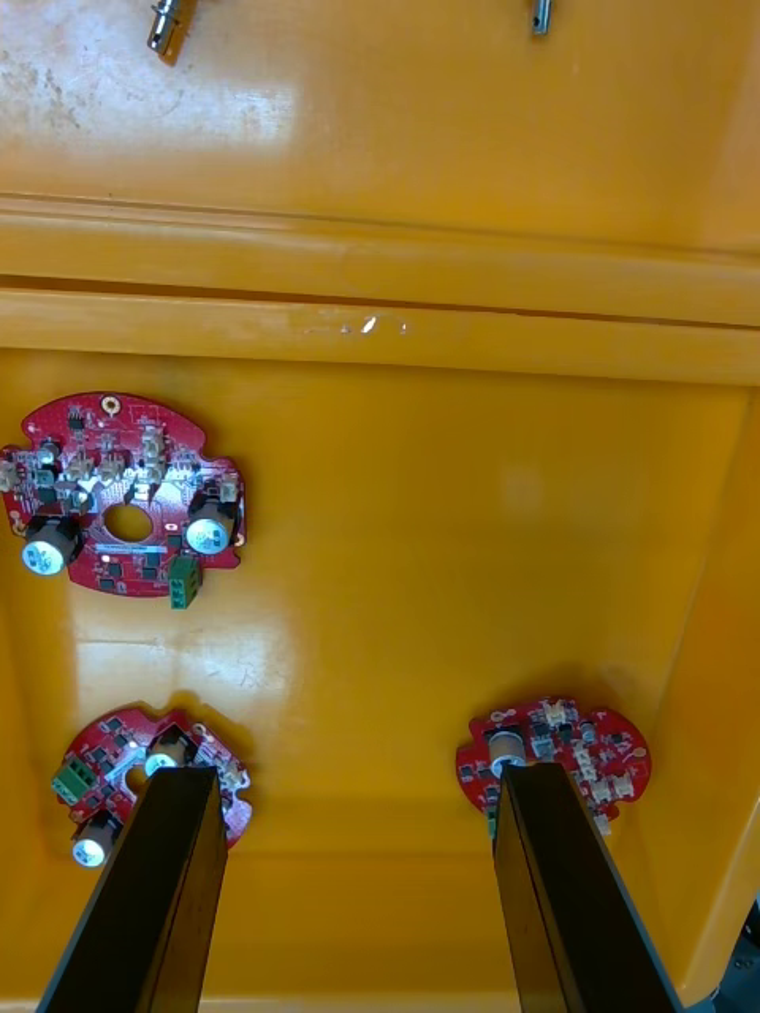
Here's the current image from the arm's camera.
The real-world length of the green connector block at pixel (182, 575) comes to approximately 2.0 cm.
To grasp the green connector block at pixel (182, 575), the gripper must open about 1.3 cm.
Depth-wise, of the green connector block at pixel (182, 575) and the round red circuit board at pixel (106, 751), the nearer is the green connector block.
